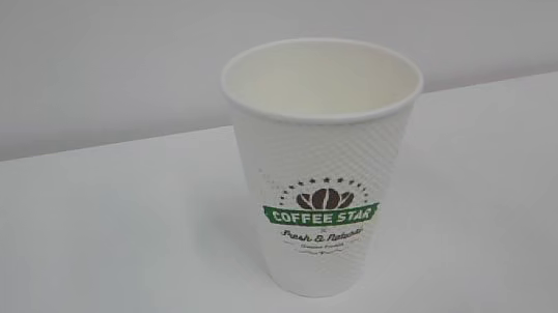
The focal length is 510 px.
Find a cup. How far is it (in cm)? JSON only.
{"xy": [323, 163], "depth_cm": 22.3}
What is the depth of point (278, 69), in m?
0.266
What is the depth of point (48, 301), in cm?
29.0
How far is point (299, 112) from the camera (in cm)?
28.3
